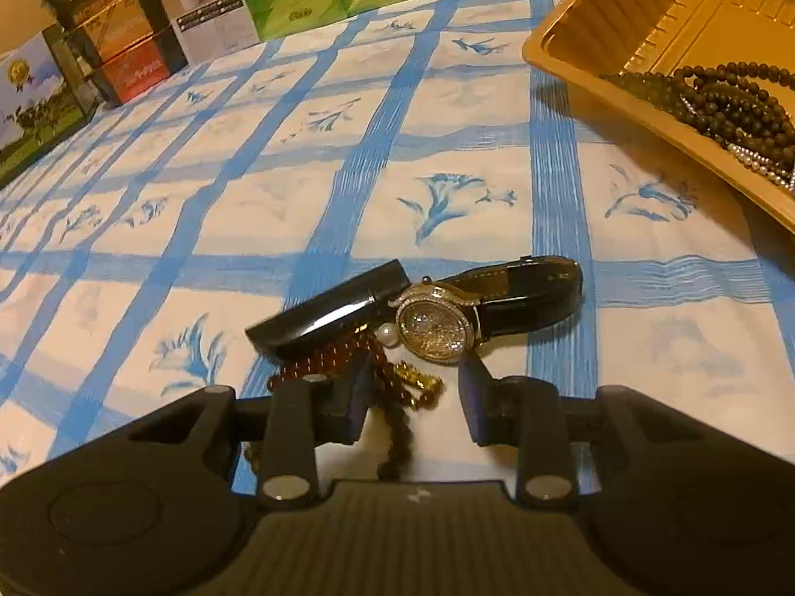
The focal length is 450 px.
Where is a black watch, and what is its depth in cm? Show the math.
Position in the image: (444, 318)
Endpoints: (398, 331), (581, 277)
Size in pixels = √((581 - 398)² + (331 - 277)²) = 191 px
Real size ≈ 7.2 cm
Distance from the camera = focal length × real size / size in pixels = 450 × 7.2 / 191 = 17.0 cm
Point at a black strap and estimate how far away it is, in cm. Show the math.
Position in the image: (527, 294)
Endpoints: (508, 263), (523, 332)
Size in pixels = √((523 - 508)² + (332 - 263)²) = 71 px
Real size ≈ 2.7 cm
Distance from the camera = focal length × real size / size in pixels = 450 × 2.7 / 71 = 17.1 cm
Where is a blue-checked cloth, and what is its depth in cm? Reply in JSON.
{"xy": [107, 288], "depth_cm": 25.2}
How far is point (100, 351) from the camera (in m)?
0.21
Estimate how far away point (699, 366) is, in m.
0.14
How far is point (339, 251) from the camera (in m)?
0.23
